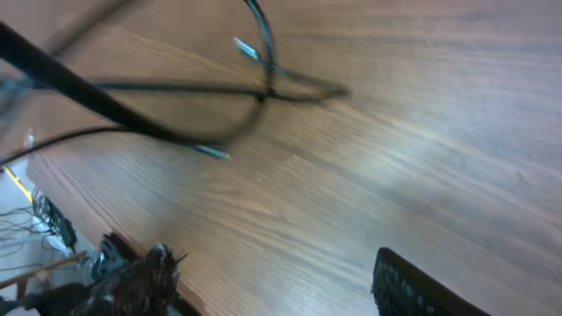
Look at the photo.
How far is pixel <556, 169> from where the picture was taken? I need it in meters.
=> Approx. 0.242 meters
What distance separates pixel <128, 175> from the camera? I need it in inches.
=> Approx. 20.6 inches
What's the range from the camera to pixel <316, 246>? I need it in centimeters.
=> Approx. 34.4 centimeters
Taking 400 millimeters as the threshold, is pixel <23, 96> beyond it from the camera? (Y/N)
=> Y
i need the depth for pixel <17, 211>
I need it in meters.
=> Approx. 2.519 meters
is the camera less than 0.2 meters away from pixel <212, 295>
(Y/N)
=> N
